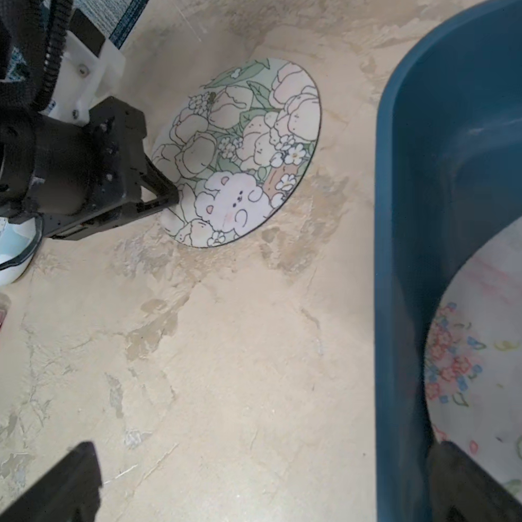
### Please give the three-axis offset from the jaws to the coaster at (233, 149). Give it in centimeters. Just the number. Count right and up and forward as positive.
-3.0, +3.0, +26.9

